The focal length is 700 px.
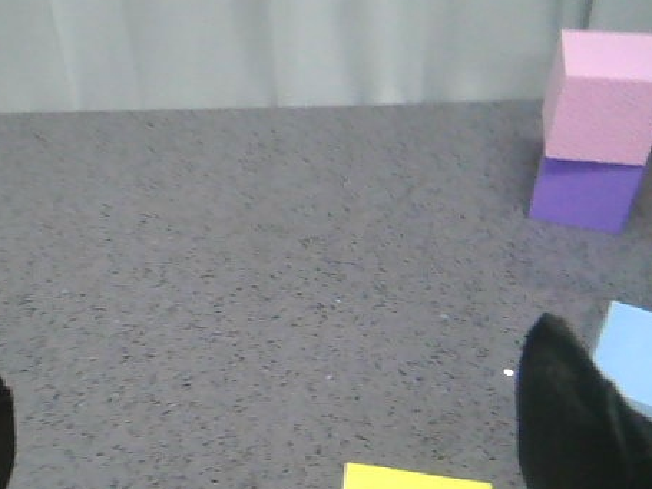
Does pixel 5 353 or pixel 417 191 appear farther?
pixel 417 191

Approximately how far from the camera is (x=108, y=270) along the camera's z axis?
475mm

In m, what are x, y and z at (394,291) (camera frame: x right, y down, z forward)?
(0.044, 0.031, 0.456)

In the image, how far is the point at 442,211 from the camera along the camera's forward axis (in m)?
0.516

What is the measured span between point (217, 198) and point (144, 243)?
6.9 cm

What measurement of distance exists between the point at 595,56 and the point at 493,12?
0.537ft

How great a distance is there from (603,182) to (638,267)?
0.193 feet

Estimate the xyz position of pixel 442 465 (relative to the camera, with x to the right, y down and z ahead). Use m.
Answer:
(0.059, 0.113, 0.364)

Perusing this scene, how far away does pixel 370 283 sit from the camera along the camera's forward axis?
0.463 meters

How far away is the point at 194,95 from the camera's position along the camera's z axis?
62.5 cm

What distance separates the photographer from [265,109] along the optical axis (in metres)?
0.626

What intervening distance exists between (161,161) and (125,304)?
16.0 centimetres

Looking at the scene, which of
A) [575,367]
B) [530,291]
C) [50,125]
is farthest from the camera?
[50,125]

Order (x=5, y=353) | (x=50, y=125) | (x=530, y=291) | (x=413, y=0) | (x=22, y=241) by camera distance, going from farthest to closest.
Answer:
(x=50, y=125) > (x=413, y=0) > (x=22, y=241) > (x=530, y=291) > (x=5, y=353)

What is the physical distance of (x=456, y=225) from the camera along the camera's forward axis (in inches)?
19.83

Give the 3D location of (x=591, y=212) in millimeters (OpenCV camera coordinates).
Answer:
(178, -21, 488)

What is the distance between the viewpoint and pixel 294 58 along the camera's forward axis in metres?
0.607

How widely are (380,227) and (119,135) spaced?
0.820 feet

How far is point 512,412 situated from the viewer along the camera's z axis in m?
0.388

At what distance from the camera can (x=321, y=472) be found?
0.362 m

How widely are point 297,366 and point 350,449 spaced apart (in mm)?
62

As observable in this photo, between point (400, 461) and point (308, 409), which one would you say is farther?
point (308, 409)

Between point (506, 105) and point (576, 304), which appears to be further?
point (506, 105)
